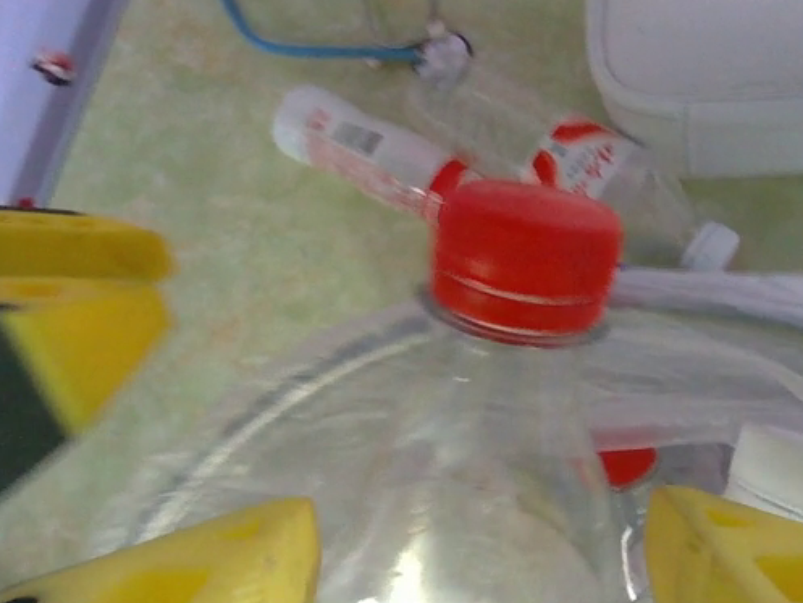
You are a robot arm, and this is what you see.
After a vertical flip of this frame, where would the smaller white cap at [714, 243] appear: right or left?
right
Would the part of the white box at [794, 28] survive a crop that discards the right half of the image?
no
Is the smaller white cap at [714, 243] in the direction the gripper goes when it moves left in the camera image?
no
